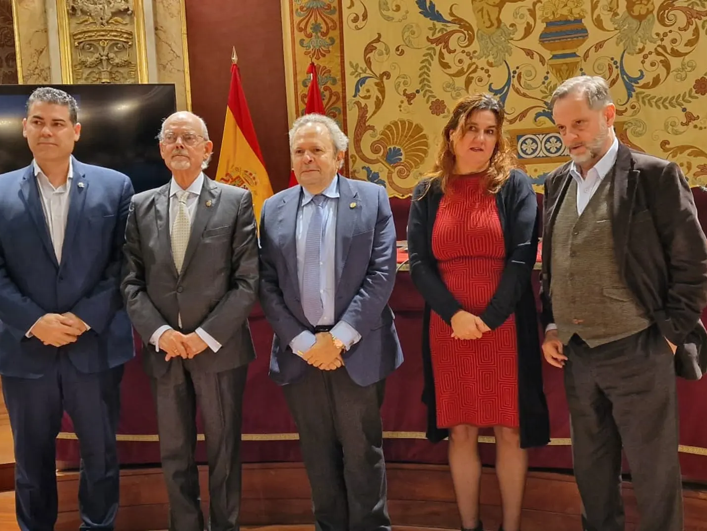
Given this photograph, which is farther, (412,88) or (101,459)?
(412,88)

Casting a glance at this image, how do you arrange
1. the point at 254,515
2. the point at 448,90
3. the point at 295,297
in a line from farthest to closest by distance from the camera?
1. the point at 448,90
2. the point at 254,515
3. the point at 295,297

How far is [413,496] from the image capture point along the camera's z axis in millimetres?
2473

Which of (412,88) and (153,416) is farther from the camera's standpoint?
(412,88)

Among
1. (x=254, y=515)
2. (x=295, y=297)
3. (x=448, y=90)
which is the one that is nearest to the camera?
(x=295, y=297)

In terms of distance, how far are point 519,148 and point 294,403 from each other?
7.76ft

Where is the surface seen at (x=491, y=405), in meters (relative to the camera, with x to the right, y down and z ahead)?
(0.42, 0.42, 2.00)

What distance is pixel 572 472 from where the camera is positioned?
7.67 ft

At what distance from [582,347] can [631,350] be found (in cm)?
13

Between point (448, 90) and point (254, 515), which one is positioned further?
point (448, 90)

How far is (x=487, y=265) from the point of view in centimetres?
199

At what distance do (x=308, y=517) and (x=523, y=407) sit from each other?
1.04m

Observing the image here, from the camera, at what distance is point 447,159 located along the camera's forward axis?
6.76 feet

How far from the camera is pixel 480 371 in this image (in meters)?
2.02

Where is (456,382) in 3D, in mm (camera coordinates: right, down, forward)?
(319, 360, 2044)

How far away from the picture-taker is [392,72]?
4029 millimetres

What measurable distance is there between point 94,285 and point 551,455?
1.66 m

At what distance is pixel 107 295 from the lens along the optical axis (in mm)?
2149

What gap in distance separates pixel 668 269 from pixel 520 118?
2.31 meters

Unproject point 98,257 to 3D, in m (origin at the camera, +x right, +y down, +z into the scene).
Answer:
(-0.81, -0.03, 2.17)

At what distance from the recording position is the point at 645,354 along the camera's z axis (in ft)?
5.50

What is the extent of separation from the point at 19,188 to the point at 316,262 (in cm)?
100

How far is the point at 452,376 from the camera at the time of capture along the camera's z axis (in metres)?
2.05
